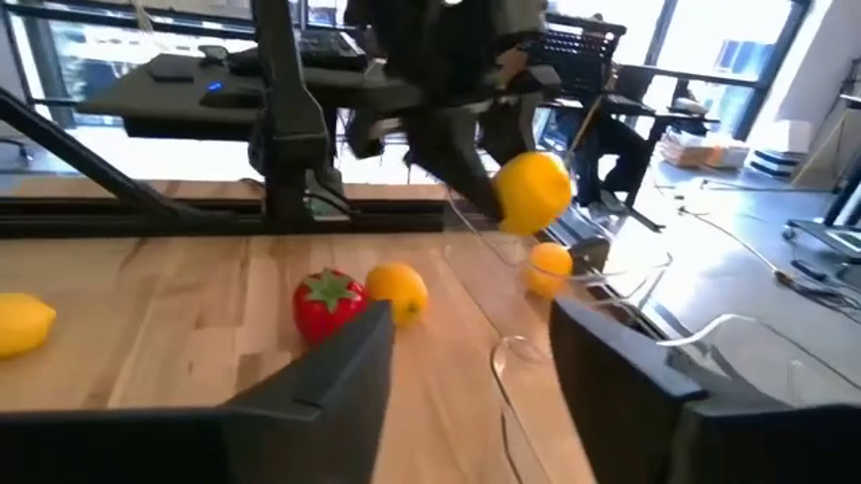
1. Making a two-panel strip of the tomato near [330, 297] and the lemon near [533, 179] arranged as they are in the photo, which panel goes on the left, the lemon or the tomato near [330, 297]?
the tomato
2. If I tell a helper to swap the round yellow-orange lemon-shaped fruit near [393, 283] with the lemon, in which direction would they carry the lemon across the image, right or left?
left
3. For an observer way out past the lemon and the round yellow-orange lemon-shaped fruit near [393, 283], facing the camera, which would be the background object, the round yellow-orange lemon-shaped fruit near [393, 283] or the lemon?
the lemon
4. Suppose a leash fixed at the camera lets a toy go as far as the lemon at most. Could the toy get to the round yellow-orange lemon-shaped fruit near [393, 283]?
no
5. If you convert top-origin pixel y to y-up coordinates using y' = height - y, which has the smaller y', the round yellow-orange lemon-shaped fruit near [393, 283] or the lemon?
the round yellow-orange lemon-shaped fruit
